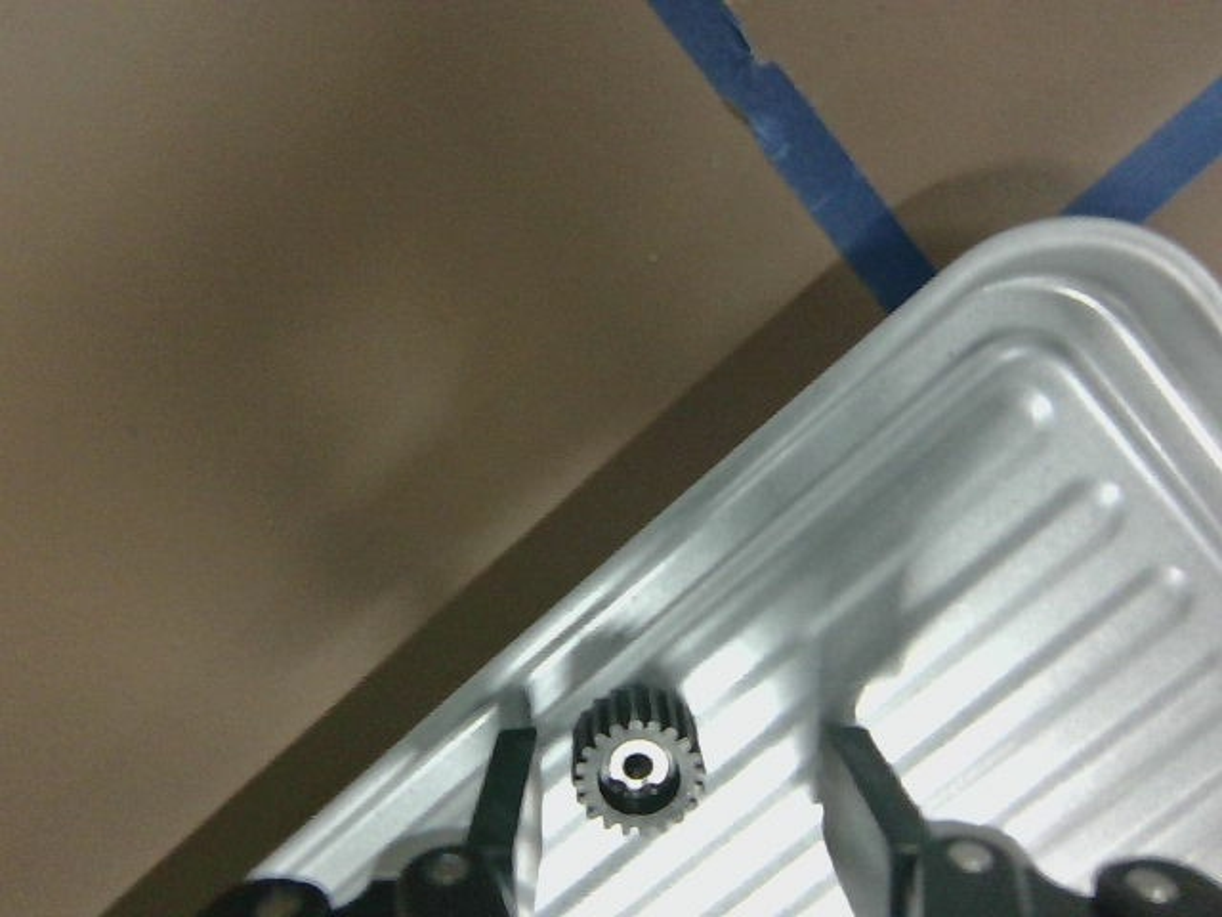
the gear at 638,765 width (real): 0.8 in
